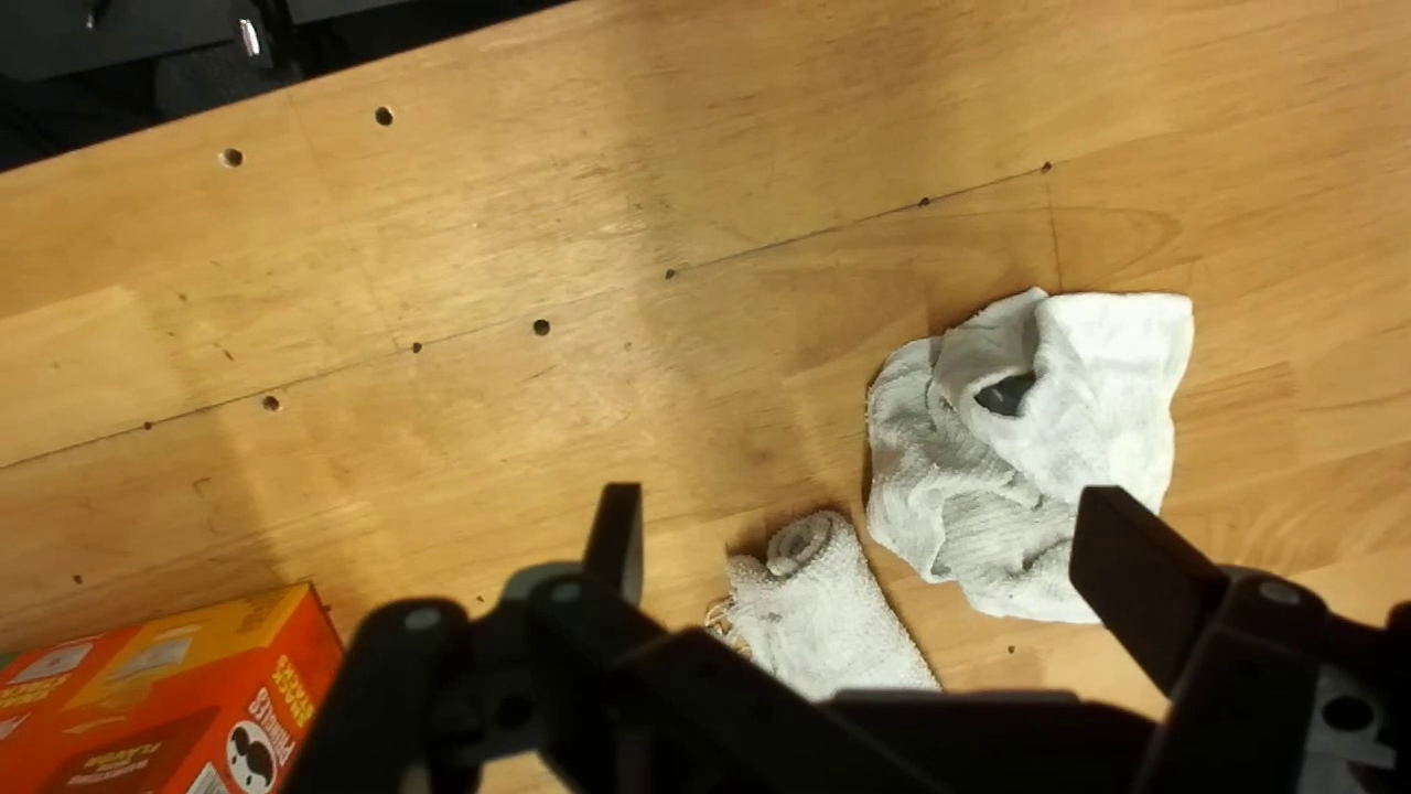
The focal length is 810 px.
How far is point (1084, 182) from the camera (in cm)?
43.5
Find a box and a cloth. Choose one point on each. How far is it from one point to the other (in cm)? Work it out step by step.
Box: at (159, 707), depth ≈ 40.2 cm
Cloth: at (1016, 404), depth ≈ 40.6 cm
Gap across the image ≈ 45.3 cm
Depth gap = 40.6 - 40.2 = 0.4 cm
Distance = √(gap across the image² + depth gap²) = √(45.3² + 0.4²) = 45.3 cm
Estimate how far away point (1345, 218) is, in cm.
45.1
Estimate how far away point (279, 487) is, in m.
0.47
